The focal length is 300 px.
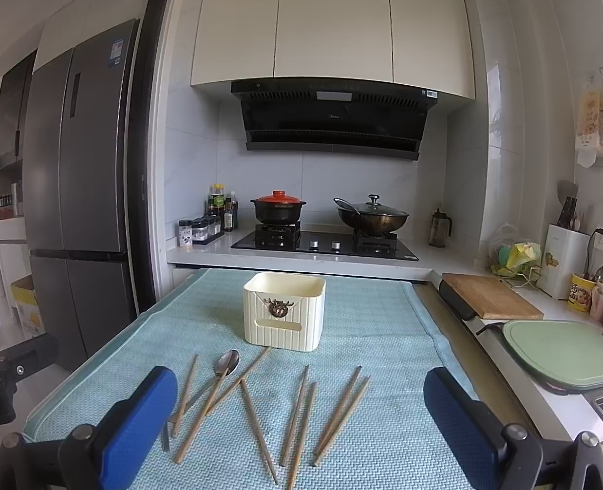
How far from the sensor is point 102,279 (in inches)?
43.90

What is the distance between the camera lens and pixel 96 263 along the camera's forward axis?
1.103m

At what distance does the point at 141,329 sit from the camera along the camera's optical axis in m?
0.632

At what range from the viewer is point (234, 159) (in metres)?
1.585

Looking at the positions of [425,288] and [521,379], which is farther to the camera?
[425,288]

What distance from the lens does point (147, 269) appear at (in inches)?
42.07

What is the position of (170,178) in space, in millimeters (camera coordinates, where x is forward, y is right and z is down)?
(1112, -525, -280)

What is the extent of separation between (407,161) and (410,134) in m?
0.200

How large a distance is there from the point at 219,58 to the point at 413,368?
136.9 centimetres

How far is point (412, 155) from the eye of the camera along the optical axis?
1401mm

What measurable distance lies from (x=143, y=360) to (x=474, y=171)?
134.6 centimetres

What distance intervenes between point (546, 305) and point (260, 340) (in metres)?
0.871

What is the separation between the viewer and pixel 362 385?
48.8 centimetres

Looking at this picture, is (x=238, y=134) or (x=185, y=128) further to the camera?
(x=238, y=134)

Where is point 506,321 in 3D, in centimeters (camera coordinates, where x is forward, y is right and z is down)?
(58.8, 50.3, 17.1)

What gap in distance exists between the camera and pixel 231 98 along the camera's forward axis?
143.8 cm

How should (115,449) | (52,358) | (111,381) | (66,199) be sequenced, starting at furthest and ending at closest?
1. (66,199)
2. (111,381)
3. (52,358)
4. (115,449)
